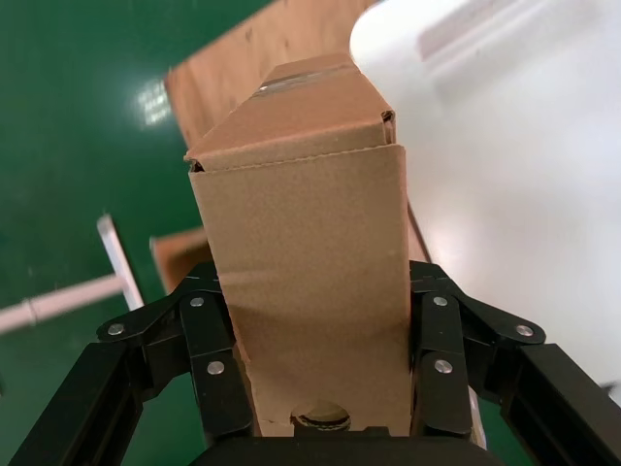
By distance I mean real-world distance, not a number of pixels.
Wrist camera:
* **the point at (494, 25) to the point at (132, 110) dist:** 3.4 feet
* **measured depth of the point at (596, 303):** 1.9 feet
* **camera range to the point at (92, 229):** 4.4 feet
* **straight-line distance the point at (35, 156) to the point at (596, 303):** 5.0 feet
* **the point at (494, 25)-the point at (132, 110) closer to camera:** the point at (494, 25)
* **Euclidean the point at (92, 229)–the point at (89, 118):** 1.2 feet
* **distance camera to the point at (35, 156):** 4.4 feet
* **the point at (500, 79) distance from viewpoint:** 1.8 feet
